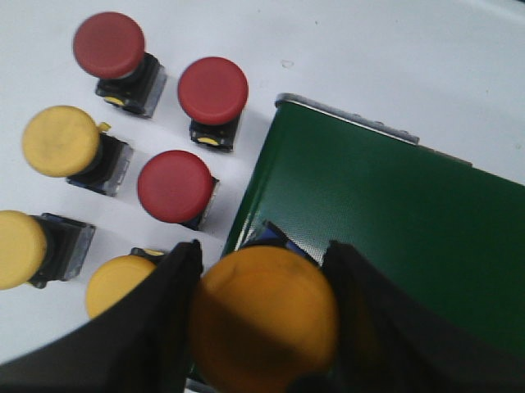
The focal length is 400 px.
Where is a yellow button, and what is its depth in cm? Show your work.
Location: (22, 237)
Opposite edges: (23, 213), (23, 282)
Span in pixels = 282 − 213 = 69 px
True span ≈ 3.4 cm
Distance = focal length × true span ÷ span in pixels = 400 × 3.4 ÷ 69 = 19.7 cm
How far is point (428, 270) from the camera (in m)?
0.210
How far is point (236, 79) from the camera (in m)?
0.215
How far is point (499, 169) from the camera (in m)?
0.292
